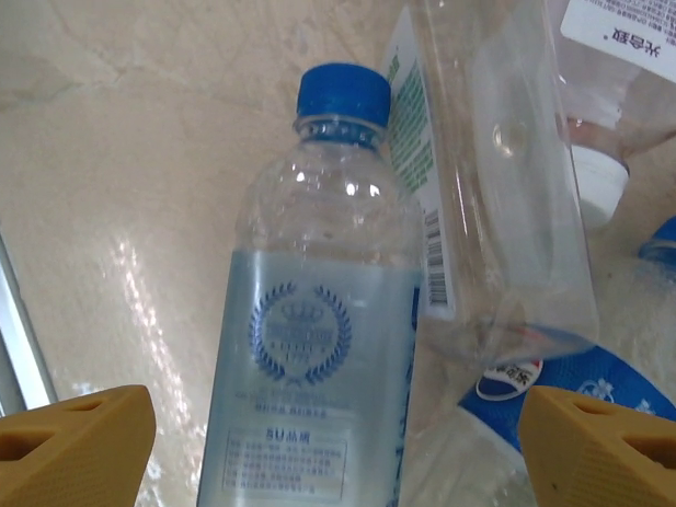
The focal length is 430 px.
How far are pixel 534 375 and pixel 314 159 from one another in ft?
0.32

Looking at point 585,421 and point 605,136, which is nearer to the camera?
point 585,421

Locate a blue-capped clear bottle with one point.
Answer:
(314,396)

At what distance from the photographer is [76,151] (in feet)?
0.56

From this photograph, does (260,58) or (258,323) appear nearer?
(258,323)

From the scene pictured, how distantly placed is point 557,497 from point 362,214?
0.271 ft

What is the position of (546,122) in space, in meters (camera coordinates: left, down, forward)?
(-0.060, -0.038, 0.124)

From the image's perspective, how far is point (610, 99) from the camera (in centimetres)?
15.2

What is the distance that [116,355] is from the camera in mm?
169

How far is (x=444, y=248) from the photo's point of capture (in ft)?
0.41

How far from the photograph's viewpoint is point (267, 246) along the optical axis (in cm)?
12.2

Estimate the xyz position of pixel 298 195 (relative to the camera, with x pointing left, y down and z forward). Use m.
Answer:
(0.012, -0.017, 0.126)

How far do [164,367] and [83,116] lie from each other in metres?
0.11

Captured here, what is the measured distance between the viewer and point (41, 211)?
16.9 centimetres

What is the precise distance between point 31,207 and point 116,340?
0.06 m

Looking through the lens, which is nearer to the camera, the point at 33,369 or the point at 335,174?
the point at 335,174

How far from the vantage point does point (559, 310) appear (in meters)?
0.12

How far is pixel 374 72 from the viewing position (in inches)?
5.47
